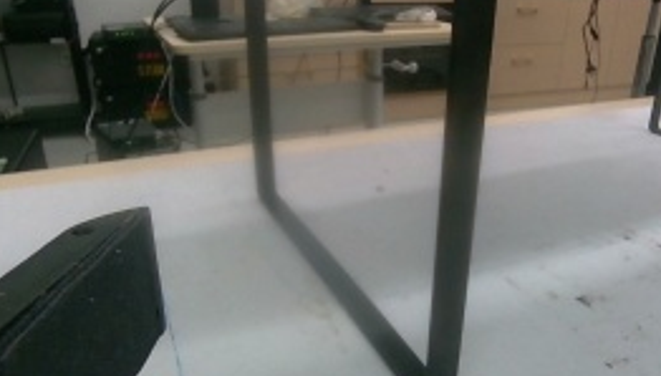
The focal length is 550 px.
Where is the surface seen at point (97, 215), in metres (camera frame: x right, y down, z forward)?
(-0.136, 0.016, 0.331)

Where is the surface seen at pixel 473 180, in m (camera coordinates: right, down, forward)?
(0.038, -0.002, 0.145)

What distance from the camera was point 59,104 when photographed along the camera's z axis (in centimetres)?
289.5

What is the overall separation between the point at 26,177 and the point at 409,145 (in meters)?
0.288

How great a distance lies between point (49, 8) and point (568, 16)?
8.659ft

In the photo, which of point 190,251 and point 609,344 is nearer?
point 609,344

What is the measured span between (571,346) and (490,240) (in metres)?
0.094

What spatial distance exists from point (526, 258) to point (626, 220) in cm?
8.3

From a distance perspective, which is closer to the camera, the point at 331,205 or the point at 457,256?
the point at 457,256

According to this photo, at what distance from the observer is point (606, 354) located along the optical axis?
7.97 inches

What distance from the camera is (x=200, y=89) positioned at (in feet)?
4.989

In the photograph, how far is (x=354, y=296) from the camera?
237 mm

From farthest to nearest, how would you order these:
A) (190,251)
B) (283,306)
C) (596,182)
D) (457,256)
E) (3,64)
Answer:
1. (3,64)
2. (596,182)
3. (190,251)
4. (283,306)
5. (457,256)

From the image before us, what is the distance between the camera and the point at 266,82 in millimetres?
310

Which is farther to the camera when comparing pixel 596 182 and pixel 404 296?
pixel 596 182

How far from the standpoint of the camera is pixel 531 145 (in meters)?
0.440

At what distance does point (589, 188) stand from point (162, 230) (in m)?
0.271

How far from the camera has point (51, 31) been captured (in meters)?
2.618

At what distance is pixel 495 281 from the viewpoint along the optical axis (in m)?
0.255

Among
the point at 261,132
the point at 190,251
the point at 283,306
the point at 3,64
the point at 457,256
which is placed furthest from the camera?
the point at 3,64

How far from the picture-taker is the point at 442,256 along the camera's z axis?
0.502 feet

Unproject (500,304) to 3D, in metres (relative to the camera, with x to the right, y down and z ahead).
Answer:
(0.075, 0.051, 0.236)

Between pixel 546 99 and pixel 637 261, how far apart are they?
305.0cm
